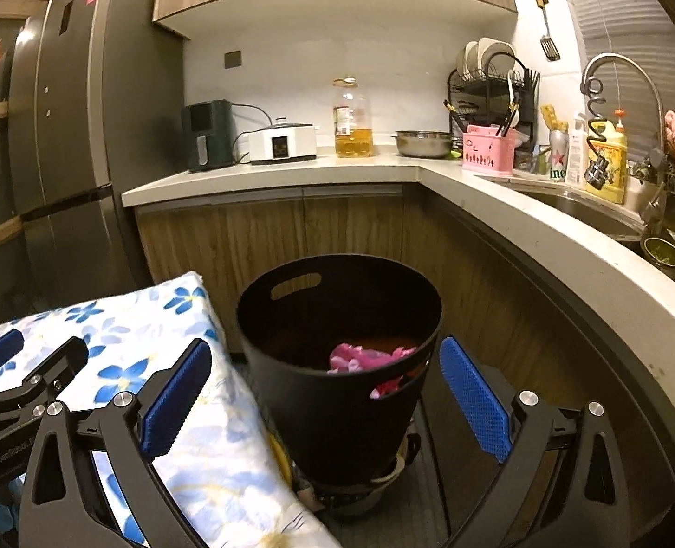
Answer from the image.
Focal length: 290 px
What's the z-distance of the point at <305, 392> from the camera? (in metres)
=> It's 0.218 metres away.
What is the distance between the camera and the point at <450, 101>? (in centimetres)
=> I'd say 110.0 centimetres.
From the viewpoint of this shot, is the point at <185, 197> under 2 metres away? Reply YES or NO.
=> YES
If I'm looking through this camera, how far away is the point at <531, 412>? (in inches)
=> Its depth is about 2.4 inches.
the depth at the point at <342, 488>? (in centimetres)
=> It's roughly 36.7 centimetres from the lens.
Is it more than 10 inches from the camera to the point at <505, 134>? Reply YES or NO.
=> YES
